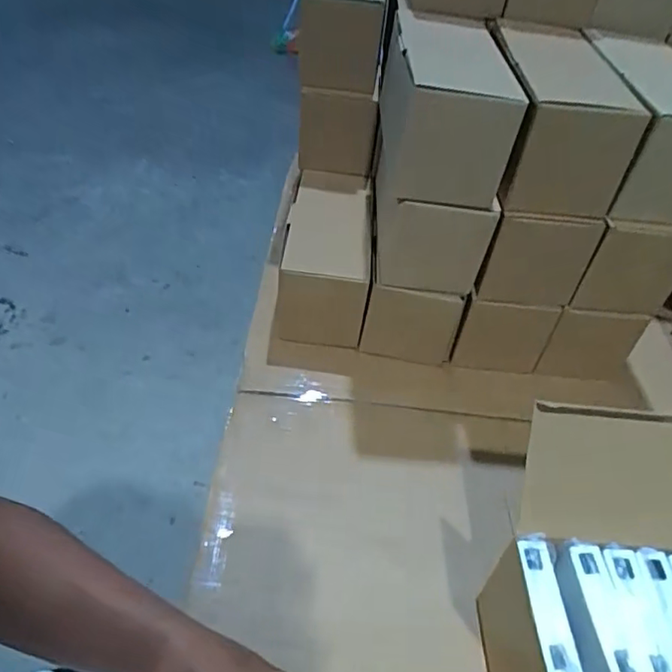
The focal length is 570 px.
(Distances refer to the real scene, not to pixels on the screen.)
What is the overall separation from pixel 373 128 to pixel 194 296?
1.269 meters

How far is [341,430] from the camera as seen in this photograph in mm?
547

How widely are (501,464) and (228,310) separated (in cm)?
140.1

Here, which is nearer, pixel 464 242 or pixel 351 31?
pixel 464 242

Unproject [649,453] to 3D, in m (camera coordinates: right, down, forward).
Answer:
(0.204, 0.077, 0.369)

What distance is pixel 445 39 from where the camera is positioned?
1.968 ft

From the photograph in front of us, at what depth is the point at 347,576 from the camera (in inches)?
17.57

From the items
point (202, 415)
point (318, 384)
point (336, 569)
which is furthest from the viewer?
point (202, 415)

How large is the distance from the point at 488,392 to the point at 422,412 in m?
0.082

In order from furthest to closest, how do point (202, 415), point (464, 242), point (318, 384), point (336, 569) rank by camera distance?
point (202, 415) > point (318, 384) > point (464, 242) > point (336, 569)

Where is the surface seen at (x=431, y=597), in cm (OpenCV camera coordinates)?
(7.4, 20.1, 43.6)

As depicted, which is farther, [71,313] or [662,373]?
[71,313]

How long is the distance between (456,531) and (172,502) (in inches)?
39.16

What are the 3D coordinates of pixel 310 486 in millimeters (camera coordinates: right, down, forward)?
(-23, 133, 499)

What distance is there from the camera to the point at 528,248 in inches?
20.68

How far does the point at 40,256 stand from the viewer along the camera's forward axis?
187.9 cm

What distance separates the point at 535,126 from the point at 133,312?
156.4 centimetres

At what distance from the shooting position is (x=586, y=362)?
615 millimetres

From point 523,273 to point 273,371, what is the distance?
0.875 ft

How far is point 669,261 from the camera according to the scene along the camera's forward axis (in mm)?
533

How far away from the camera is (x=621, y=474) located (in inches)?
14.69

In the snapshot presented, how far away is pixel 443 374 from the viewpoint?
2.038ft

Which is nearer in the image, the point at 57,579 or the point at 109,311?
the point at 57,579
